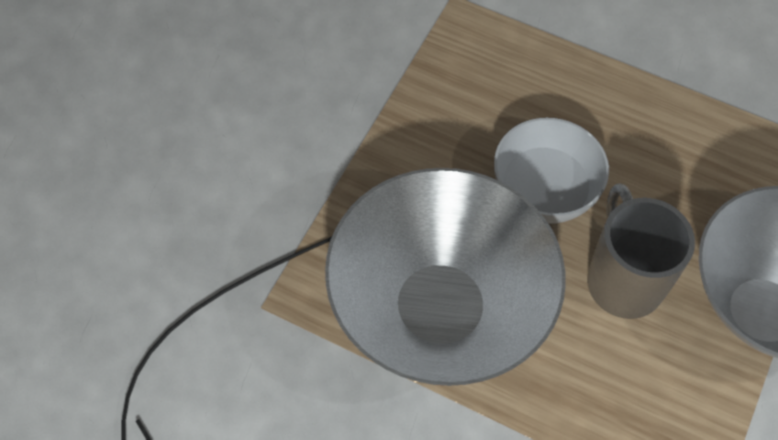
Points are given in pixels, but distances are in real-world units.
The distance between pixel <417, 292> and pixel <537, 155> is 20 cm.
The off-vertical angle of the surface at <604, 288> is 2 deg.
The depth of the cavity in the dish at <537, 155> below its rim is 4 cm.
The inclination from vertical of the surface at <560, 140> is 22 deg.
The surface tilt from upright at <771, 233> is 32 deg.
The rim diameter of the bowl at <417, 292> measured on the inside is 21 cm.
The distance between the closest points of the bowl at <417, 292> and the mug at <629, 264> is 3 cm.
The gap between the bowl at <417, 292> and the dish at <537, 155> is 3 cm.
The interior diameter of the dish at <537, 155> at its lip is 11 cm.
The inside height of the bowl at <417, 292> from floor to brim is 7 cm.
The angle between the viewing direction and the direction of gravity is 28 deg.
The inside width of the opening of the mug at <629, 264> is 7 cm.
